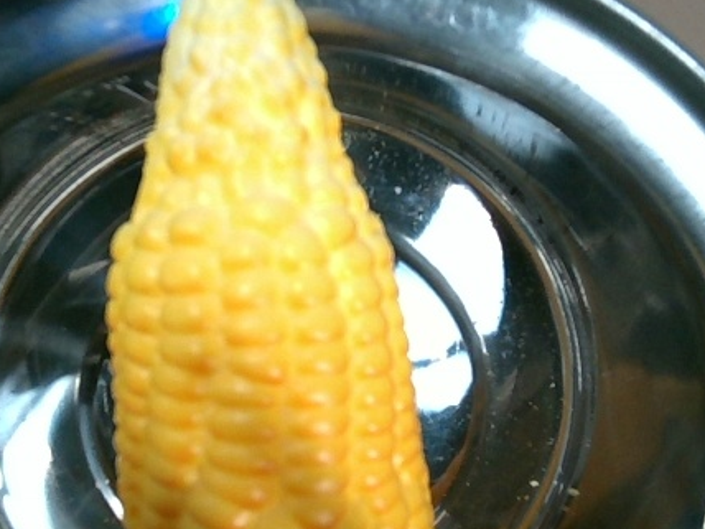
> Give me the range from the camera to the shiny pot located at (651, 238). Answer in a sentence.
The range from the camera to the shiny pot located at (651, 238) is 135 mm.
> How far is point (491, 226) from me, looking through this camera? Answer in a sentence.
Point (491, 226) lies at roughly 182 mm from the camera.
> What's the distance to the corn located at (264, 402) from the camera position? Answer in a sentence.
From the lens, the corn located at (264, 402) is about 86 mm away.
> Do you think point (320, 429) or point (485, 50) is closer to the camera? Answer in a sentence.
Of point (320, 429) and point (485, 50), the one in front from the camera's view is point (320, 429).
> In this picture, how far from the camera is point (643, 27)? Answer in a sentence.
The picture puts point (643, 27) at a depth of 111 mm.
> Say which is more distant from the camera: point (221, 526) or point (583, 378). Answer in a sentence.
Of point (221, 526) and point (583, 378), the one sitting further away is point (583, 378).
> Distance of point (513, 116) from camera < 250 mm? (yes/no)
yes
